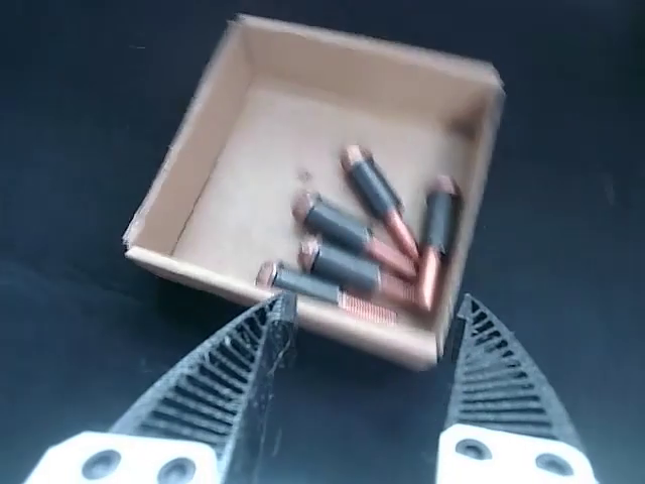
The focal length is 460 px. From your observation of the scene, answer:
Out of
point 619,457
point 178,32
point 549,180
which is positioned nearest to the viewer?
point 619,457

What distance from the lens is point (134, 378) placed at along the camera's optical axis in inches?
9.92

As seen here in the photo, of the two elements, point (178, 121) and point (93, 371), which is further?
point (178, 121)

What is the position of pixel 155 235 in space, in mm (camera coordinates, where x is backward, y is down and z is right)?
(-247, 0, -87)

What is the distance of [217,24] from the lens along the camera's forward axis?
0.350m

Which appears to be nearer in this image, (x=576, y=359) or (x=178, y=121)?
(x=576, y=359)

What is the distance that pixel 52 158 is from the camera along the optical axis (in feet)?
1.030

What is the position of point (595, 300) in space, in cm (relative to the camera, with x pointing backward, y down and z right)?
(-24.7, 3.5, 14.9)

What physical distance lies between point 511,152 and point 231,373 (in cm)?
24.7

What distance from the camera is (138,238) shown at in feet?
0.765

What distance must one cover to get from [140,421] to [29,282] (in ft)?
0.793

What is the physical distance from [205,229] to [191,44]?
0.158 m

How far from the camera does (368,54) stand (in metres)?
0.265

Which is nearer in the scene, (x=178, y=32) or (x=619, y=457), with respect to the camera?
(x=619, y=457)

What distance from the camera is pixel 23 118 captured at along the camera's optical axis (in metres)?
0.329

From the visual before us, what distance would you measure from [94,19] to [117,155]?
0.426 feet

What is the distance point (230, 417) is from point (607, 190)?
270mm

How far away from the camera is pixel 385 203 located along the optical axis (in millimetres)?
262

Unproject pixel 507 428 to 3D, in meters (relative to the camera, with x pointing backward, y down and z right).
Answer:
(-0.083, 0.035, 0.034)

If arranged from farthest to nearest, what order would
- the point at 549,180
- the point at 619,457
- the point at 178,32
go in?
the point at 178,32 → the point at 549,180 → the point at 619,457

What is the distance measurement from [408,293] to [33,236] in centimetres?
23.6

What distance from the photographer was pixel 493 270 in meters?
0.259

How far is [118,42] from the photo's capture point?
34.9 cm
